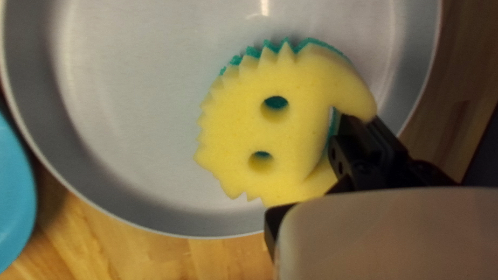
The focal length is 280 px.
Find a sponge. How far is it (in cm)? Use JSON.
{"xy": [281, 85], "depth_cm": 13.5}
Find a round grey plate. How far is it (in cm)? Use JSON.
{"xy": [113, 62], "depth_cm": 16.1}
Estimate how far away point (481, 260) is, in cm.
6.0
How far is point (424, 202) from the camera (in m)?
0.075
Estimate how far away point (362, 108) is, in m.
0.141
